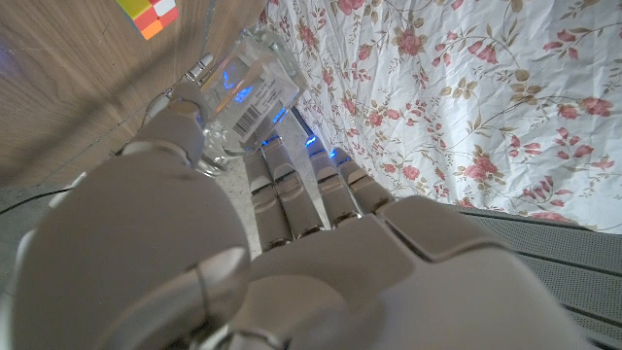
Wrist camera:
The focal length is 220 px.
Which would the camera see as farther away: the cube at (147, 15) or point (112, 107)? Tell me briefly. Of the pair the cube at (147, 15) and point (112, 107), the one farther out is point (112, 107).
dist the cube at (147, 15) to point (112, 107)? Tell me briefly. The distance separating the cube at (147, 15) and point (112, 107) is roughly 34.2 cm.
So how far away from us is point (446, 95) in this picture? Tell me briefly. In this image, the depth of point (446, 95) is roughly 51.7 cm.
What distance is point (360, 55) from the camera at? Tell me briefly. The z-distance from the camera to point (360, 55) is 59.7 cm.
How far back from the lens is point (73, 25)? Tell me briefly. Measured from the camera, point (73, 25) is 23.8 cm away.
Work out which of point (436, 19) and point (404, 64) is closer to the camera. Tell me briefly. Of the two, point (436, 19) and point (404, 64), the one nearest the camera is point (436, 19).
